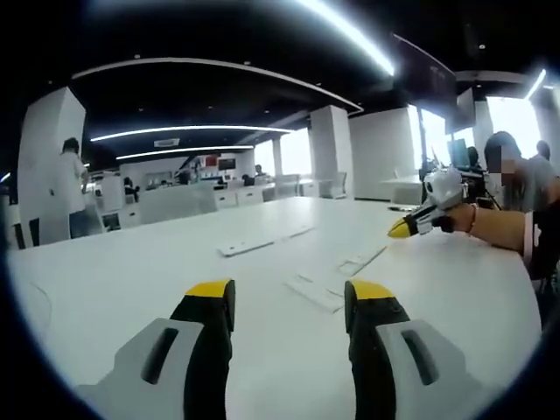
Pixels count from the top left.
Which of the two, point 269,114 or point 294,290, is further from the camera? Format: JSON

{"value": "point 269,114"}

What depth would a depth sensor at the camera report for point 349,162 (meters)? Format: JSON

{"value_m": 4.72}

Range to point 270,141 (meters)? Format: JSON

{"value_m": 5.94}

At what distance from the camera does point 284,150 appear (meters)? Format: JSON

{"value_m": 6.01}

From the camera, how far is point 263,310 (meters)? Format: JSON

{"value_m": 0.23}

